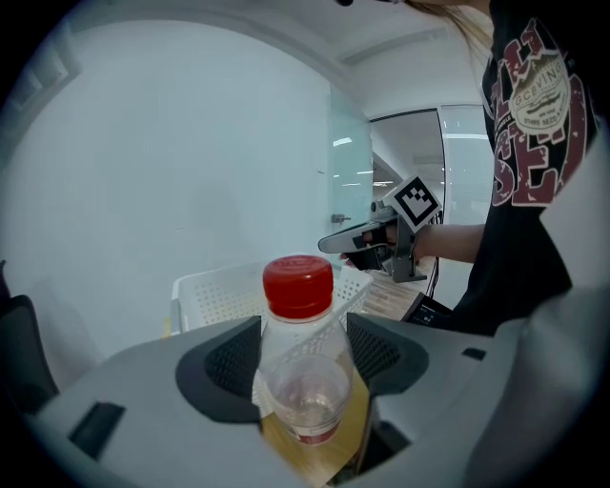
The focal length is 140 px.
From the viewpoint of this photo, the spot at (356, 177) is 146.1 centimetres away.
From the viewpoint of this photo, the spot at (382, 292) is 180.0 centimetres away.
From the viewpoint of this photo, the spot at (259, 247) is 91.4 centimetres away.
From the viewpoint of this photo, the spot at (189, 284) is 24.8 centimetres away.
